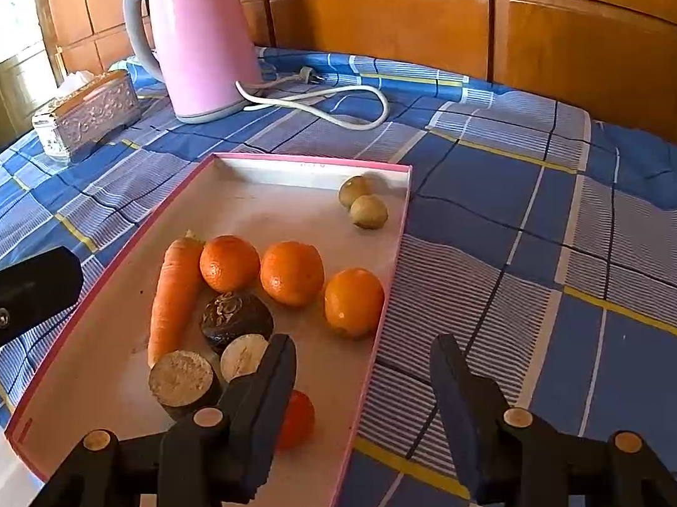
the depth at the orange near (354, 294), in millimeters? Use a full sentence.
The orange near (354, 294) appears at a camera distance of 206 mm.
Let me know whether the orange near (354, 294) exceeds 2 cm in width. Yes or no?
Yes
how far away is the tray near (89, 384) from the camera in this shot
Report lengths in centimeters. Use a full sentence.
Looking through the camera, the tray near (89, 384) is about 18.9 cm away.
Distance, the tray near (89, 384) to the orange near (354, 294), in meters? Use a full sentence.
The real-world distance between the tray near (89, 384) and the orange near (354, 294) is approximately 0.182 m.
